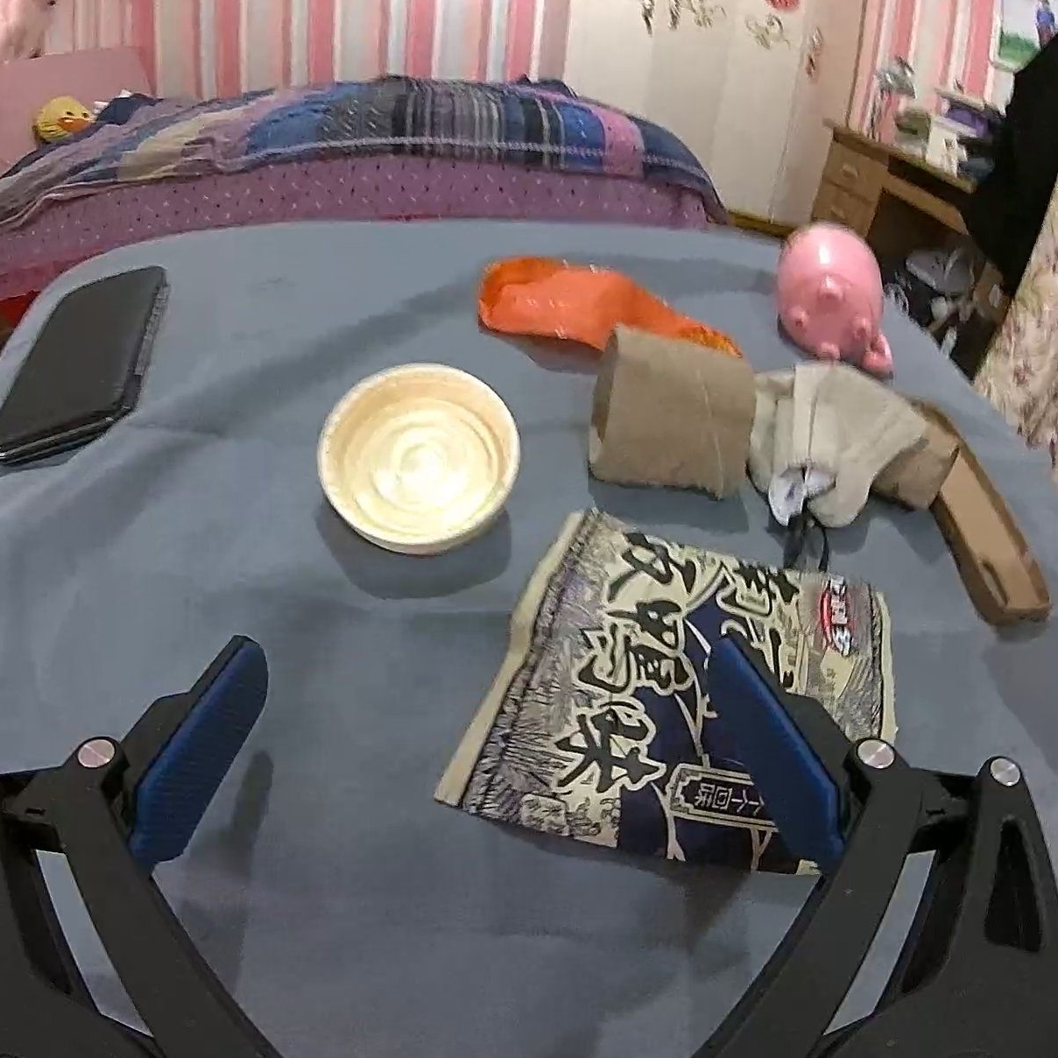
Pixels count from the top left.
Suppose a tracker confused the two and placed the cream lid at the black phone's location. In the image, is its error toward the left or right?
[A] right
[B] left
[B]

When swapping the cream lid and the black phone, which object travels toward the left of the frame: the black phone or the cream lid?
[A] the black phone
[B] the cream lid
[B]

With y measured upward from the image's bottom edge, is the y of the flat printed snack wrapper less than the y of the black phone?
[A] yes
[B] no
[A]

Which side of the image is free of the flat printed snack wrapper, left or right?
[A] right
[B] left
[B]

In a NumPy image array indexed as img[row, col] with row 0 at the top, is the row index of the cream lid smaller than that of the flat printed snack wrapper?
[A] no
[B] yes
[B]

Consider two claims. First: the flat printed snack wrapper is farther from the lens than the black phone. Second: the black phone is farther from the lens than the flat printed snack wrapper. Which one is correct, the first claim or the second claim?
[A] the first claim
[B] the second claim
[B]

